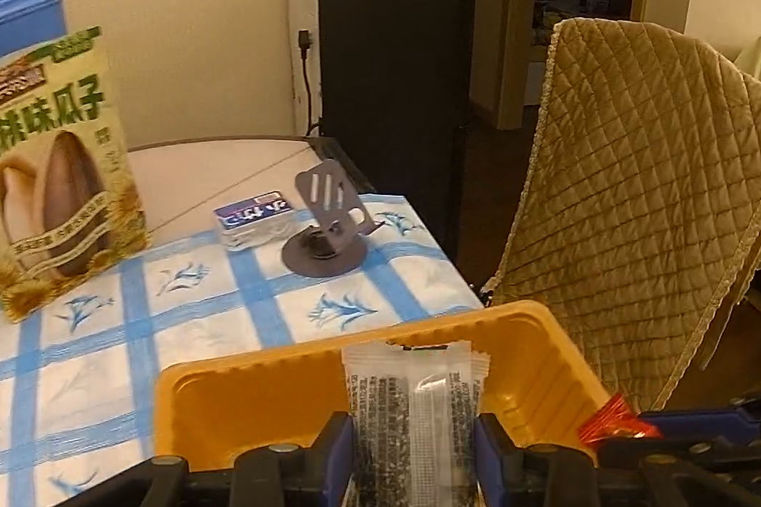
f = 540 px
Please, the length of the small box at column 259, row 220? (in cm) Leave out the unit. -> 8.4
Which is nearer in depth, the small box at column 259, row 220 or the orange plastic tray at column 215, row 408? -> orange plastic tray
